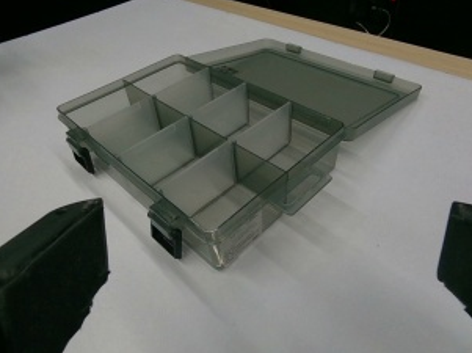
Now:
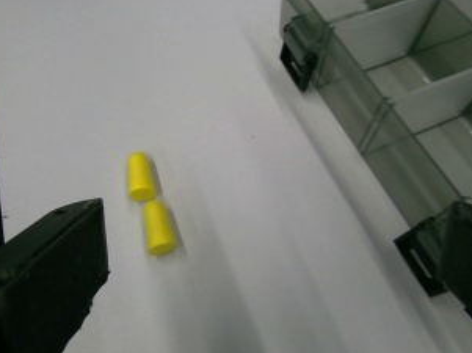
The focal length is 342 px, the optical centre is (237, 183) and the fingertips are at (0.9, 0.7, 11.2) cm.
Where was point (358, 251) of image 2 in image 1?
[133, 251]
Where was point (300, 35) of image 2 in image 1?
[73, 140]
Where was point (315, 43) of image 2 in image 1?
[81, 141]
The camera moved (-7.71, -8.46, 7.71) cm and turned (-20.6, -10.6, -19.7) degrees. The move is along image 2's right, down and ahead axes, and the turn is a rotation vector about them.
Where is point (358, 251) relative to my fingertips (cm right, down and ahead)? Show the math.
In image 1: (133, 251)
Lens distortion: small
Without the rotation = (133, 251) rotated by (20.6, 10.6, 19.7) degrees = (203, 101)
Disparity in x = 203 - 358 = -155 px
Pixels from centre = 203 - 237 = -34 px
Depth = (focal length * move right - pixels from centre * move ahead) / disparity = (342 * (-7.71) - (-34) * 7.71) / (-155) = (-2636.82 - (-262.14)) / (-155) = -2374.68 / (-155) = 15.3 cm
Right of the camera = (x - centre x) * depth / focal length = (358 - 237) * 15.3 / 342 = 5.4 cm
Down from the camera = (y - centre y) * depth / focal length = (251 - 183) * 15.3 / 342 = 3.0 cm
Offset = (right, down, depth) - fingertips = (5.4, 3.0, 15.3) - (0.9, 0.7, 11.2) = (4.5, 2.3, 4.1) cm
Would the fingertips close on that exact spot? no
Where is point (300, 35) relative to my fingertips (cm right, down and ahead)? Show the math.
In image 1: (73, 140)
Lens distortion: small
Without the rotation = (73, 140) rotated by (20.6, 10.6, 19.7) degrees = (174, -36)
Disparity in x = 174 - 300 = -126 px
Pixels from centre = 174 - 237 = -63 px
Depth = (focal length * move right - pixels from centre * move ahead) / disparity = (342 * (-7.71) - (-63) * 7.71) / (-126) = (-2636.82 - (-485.73)) / (-126) = -2151.09 / (-126) = 17.1 cm
Right of the camera = (x - centre x) * depth / focal length = (300 - 237) * 17.1 / 342 = 3.2 cm
Down from the camera = (y - centre y) * depth / focal length = (35 - 183) * 17.1 / 342 = -7.4 cm
Offset = (right, down, depth) - fingertips = (3.2, -7.4, 17.1) - (0.9, 0.7, 11.2) = (2.3, -8.1, 5.9) cm
Would the fingertips close on that exact spot? no
